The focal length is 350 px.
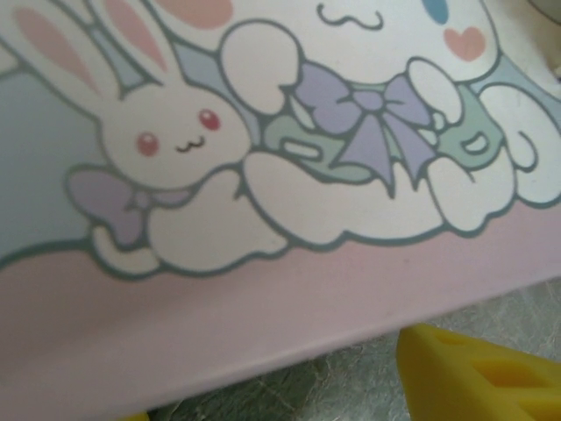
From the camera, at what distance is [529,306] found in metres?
0.156

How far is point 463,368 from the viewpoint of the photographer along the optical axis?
0.067 m

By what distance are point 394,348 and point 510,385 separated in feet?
0.182

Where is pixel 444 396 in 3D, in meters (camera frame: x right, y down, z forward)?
(0.034, 0.037, 0.069)

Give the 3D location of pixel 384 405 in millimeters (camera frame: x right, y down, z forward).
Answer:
(37, 66, 117)

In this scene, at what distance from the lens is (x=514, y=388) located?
0.198 ft

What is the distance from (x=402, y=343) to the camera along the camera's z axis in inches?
3.56

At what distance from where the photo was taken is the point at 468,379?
0.063 metres

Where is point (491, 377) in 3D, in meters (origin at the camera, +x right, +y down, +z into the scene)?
(0.045, 0.035, 0.072)

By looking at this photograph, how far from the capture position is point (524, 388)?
0.060m

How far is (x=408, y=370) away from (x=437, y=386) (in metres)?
0.016

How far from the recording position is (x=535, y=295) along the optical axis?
6.25 inches

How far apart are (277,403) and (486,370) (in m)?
0.060

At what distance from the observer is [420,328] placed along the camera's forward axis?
0.085 m

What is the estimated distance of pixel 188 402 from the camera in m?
0.095
